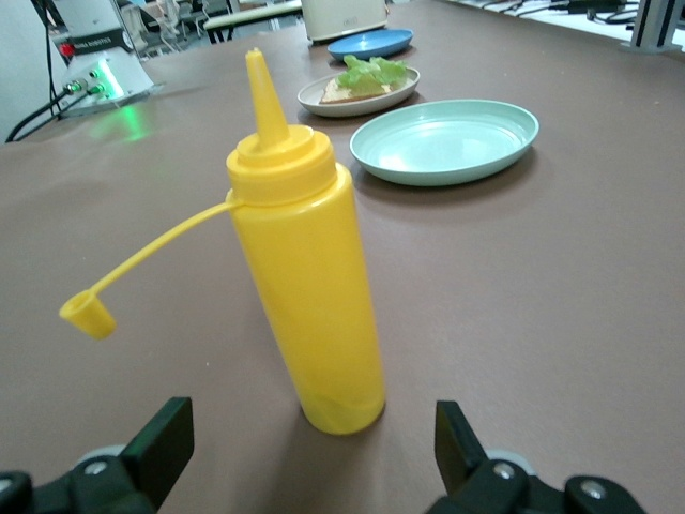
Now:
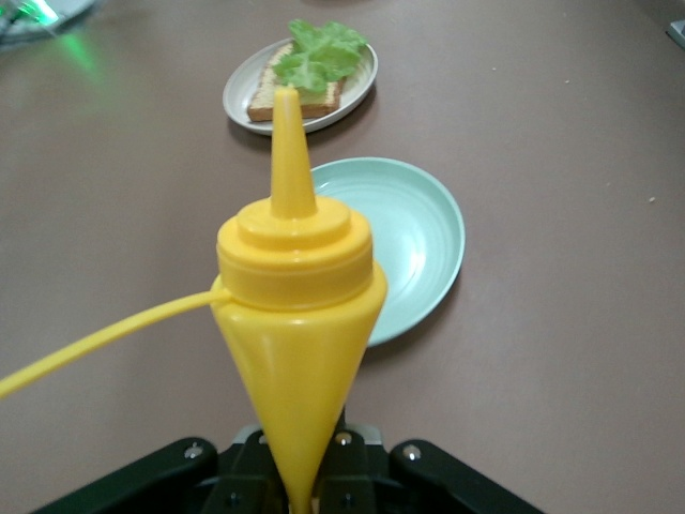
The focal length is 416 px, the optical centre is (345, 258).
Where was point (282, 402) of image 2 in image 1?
moved
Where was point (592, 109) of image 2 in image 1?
[589, 79]
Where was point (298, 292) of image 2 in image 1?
moved
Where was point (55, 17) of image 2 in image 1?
[122, 93]
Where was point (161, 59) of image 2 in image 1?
[224, 103]
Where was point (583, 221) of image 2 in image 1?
[614, 116]
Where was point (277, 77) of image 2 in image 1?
[338, 87]
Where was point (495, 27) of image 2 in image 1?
[495, 60]
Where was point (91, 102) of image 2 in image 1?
[165, 127]
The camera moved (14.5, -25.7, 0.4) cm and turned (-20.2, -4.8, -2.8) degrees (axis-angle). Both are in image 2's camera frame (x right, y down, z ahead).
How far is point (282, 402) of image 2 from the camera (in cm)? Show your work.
Same point in image 1: it moved, so can't triangulate
Depth by eye ≈ 10.2 cm
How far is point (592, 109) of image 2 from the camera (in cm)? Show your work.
Same point in image 1: (589, 79)
Lens distortion: small
Without the rotation = (589, 79) rotated by (20.2, 4.8, 2.8) degrees = (731, -139)
Parallax in y = -139 - 109 = -248 px
Pixels from centre = -139 - 258 = -397 px
Depth = (focal length * move down - pixels from centre * move ahead) / parallax = (416 * (-25.7) - (-397) * 0.4) / (-248) = (-10691.2 - (-158.8)) / (-248) = -10532.4 / (-248) = 42.5 cm
